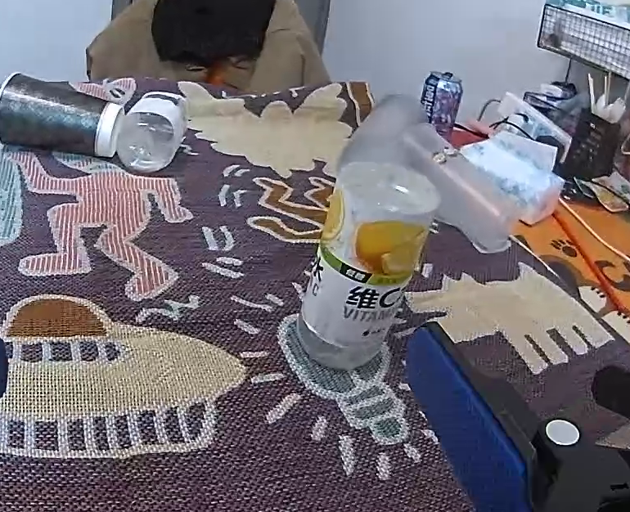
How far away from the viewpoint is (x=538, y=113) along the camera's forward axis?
3.013 ft

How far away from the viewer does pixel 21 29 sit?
147.7 centimetres

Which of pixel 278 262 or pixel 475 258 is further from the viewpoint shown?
pixel 475 258

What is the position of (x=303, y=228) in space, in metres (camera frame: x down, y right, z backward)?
(-0.026, -0.011, -0.487)

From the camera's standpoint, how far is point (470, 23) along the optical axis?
4.271 feet

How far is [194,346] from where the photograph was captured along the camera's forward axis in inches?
12.95

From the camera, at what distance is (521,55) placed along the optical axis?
116.2 centimetres

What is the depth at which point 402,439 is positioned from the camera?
30.5 cm

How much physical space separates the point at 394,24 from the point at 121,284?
156.1 centimetres

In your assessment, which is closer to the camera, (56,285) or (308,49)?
(56,285)

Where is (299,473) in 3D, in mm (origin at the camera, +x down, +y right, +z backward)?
(123, -4, -267)

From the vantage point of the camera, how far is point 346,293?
30.2 centimetres

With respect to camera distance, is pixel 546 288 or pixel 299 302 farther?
pixel 546 288

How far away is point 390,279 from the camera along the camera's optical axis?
29.6cm

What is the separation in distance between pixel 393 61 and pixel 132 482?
65.50 inches

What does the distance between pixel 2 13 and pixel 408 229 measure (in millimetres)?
1830

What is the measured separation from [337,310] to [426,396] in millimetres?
196

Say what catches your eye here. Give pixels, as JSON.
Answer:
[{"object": "clear jar", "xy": [152, 134]}]
